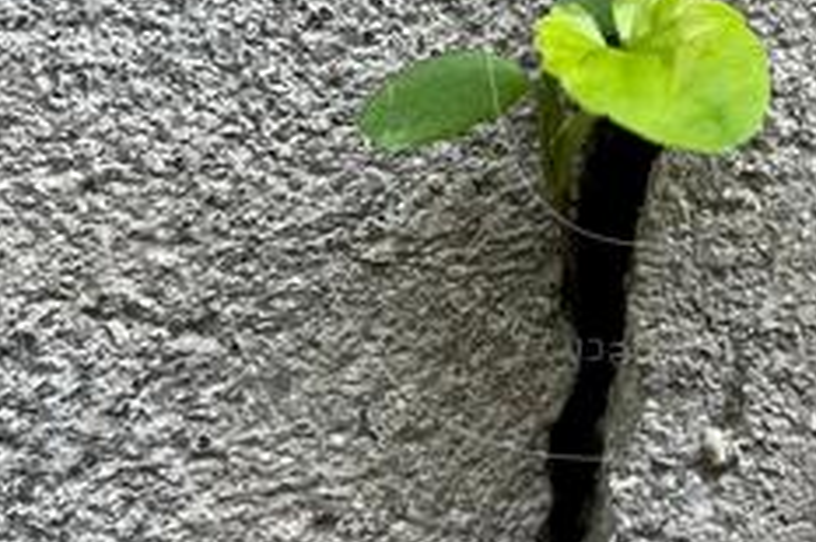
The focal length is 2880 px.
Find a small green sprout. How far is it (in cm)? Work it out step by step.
Location: (597, 71)
Edges: (358, 117), (761, 43)
Apparent span = √((761 - 358)² + (117 - 43)²) = 410 px
Physical span ≈ 3.0 cm
Depth = focal length · physical span / apparent span = 2880 · 3.0 / 410 = 21.1 cm
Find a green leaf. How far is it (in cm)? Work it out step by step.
Location: (663, 64)
Edges: (537, 29), (772, 96)
Apparent span = √((772 - 537)² + (96 - 29)²) = 244 px
Physical span ≈ 1.8 cm
Depth = focal length · physical span / apparent span = 2880 · 1.8 / 244 = 21.2 cm
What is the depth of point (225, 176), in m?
0.222
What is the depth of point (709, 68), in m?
0.211
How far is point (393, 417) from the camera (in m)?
0.227
